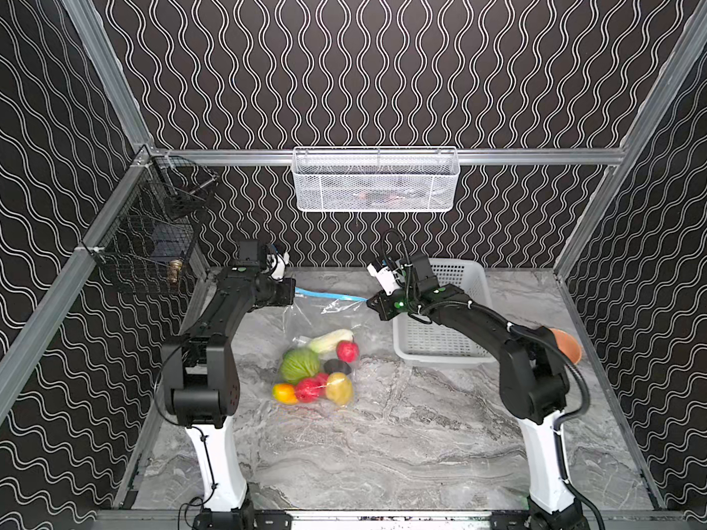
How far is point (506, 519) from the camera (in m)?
0.773
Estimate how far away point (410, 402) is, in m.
0.941
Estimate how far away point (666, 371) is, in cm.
81.7
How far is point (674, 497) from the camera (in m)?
0.812
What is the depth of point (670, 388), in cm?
81.7
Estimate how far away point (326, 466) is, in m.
0.848
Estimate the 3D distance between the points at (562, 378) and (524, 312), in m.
0.559
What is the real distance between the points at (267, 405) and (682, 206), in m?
1.023
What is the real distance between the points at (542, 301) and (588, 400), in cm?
72.0
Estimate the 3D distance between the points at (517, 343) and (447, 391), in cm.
40.3
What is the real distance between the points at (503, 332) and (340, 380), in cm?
40.1
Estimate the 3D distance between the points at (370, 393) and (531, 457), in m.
0.414
